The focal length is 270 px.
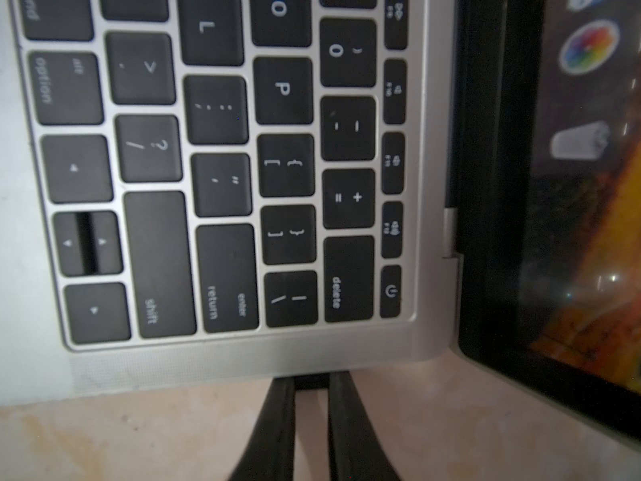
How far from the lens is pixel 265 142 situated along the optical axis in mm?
75

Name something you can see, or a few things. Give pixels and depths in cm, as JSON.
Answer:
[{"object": "wireless mouse receiver", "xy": [311, 377], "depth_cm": 9.3}]

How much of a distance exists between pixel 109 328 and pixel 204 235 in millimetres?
37

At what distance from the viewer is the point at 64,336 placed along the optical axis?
0.074 meters

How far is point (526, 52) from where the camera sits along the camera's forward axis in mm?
74

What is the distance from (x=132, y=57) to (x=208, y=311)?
6.7 cm

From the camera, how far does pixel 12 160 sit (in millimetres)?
65

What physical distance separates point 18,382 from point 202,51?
0.334 feet

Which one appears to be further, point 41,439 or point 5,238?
point 41,439

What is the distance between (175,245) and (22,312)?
1.76 inches

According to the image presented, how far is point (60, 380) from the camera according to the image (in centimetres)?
7.6

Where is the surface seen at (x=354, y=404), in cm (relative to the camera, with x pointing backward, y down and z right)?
(-7.7, 4.3, 0.9)

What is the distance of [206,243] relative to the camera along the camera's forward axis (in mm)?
77

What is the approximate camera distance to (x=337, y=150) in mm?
79

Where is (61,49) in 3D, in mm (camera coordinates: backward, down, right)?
(-64, -44, -65)

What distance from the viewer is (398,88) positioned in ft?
0.259

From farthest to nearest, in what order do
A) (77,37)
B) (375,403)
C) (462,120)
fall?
(375,403), (462,120), (77,37)
